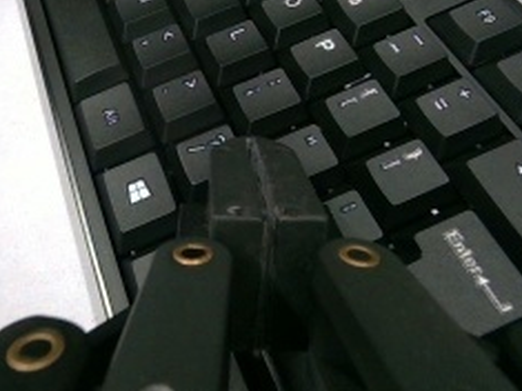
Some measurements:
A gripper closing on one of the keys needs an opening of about 18 mm.
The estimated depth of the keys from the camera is 124 mm.
